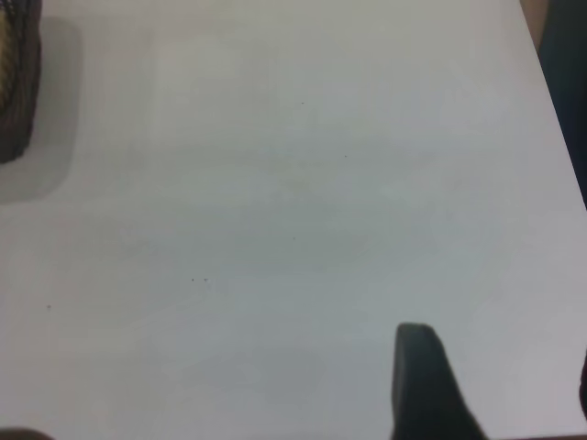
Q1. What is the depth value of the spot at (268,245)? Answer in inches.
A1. 17.6 inches

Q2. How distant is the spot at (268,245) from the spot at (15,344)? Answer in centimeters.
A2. 19.8 centimeters

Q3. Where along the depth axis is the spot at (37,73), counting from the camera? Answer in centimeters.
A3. 48.0 centimeters

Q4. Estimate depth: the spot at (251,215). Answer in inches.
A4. 18.0 inches

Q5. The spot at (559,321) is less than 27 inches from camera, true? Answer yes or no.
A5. yes

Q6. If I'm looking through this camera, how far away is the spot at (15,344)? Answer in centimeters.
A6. 40.5 centimeters

